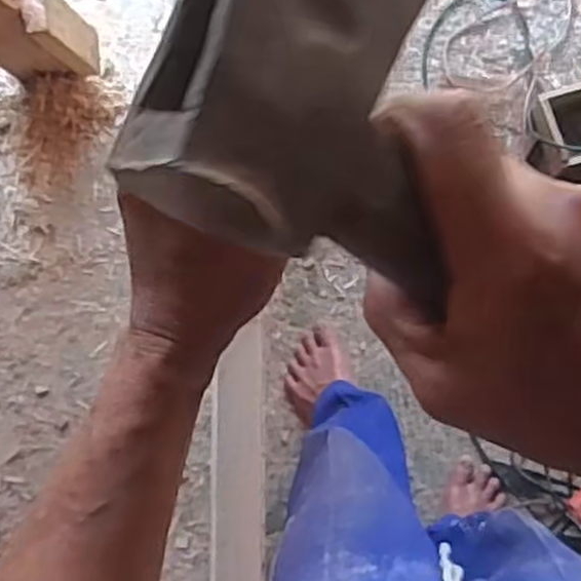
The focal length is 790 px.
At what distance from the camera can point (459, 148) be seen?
0.209 metres

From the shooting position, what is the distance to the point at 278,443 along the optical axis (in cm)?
131.3

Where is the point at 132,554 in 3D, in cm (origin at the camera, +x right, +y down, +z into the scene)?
(-6.3, 11.0, 36.4)

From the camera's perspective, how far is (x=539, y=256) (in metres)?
0.209

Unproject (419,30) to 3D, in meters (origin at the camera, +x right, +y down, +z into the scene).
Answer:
(0.229, -0.457, 1.329)

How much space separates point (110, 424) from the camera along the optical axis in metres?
0.363

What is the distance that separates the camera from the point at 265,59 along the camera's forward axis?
0.178 meters

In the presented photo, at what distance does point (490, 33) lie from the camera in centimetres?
131.0

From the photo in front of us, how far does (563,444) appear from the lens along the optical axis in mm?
231

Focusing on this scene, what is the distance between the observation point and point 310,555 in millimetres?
674

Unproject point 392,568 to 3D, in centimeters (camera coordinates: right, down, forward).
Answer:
(8.1, 20.4, 60.8)

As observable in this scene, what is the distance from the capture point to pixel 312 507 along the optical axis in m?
0.770
